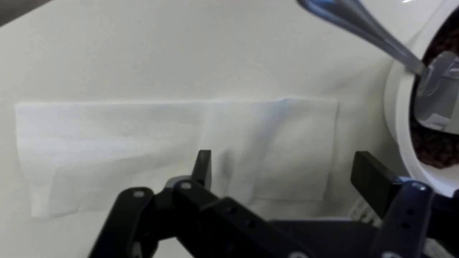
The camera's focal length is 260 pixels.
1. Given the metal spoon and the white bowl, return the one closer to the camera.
The white bowl is the nearer one.
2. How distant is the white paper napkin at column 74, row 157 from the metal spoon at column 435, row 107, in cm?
My estimate is 24.3 centimeters.
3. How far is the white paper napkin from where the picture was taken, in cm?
Looks like 18.5 centimeters.
